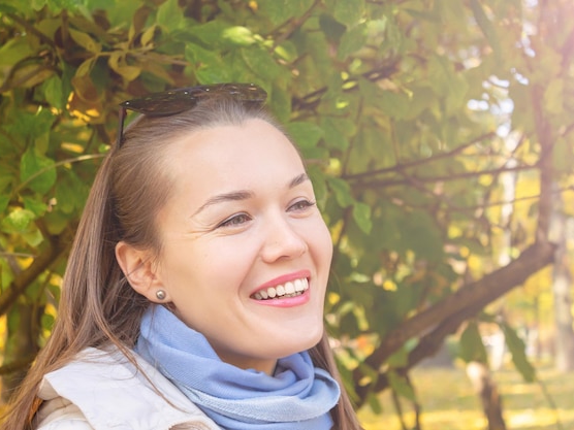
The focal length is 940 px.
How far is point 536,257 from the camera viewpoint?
356 centimetres

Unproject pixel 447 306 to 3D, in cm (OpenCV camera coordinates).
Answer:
(62, 36, 364)

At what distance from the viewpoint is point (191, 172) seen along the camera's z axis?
73.5 inches

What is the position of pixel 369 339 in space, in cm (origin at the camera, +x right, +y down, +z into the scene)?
(60, 91, 686)

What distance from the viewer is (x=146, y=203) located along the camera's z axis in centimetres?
194

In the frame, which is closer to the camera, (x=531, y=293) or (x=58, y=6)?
(x=58, y=6)

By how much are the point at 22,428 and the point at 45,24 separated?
1048mm

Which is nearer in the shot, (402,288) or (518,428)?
(402,288)

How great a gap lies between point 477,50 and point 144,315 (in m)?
2.64

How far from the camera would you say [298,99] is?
9.51 feet

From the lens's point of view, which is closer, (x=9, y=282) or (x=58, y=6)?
(x=58, y=6)

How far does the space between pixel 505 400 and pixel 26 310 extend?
29.2ft

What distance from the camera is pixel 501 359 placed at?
1513 cm

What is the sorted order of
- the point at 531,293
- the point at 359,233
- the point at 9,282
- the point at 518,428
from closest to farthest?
the point at 9,282, the point at 359,233, the point at 518,428, the point at 531,293

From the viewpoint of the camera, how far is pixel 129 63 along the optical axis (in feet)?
7.86

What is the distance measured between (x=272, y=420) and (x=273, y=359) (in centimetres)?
16

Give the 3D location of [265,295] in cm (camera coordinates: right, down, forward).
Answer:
(-4, 16, 181)

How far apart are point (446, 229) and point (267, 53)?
6.05 ft

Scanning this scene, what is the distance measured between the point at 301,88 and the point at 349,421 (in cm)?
102

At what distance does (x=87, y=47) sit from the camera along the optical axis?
2.30 metres

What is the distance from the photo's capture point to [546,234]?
3564mm

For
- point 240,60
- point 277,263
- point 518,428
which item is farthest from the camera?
point 518,428

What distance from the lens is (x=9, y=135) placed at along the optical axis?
2450 millimetres
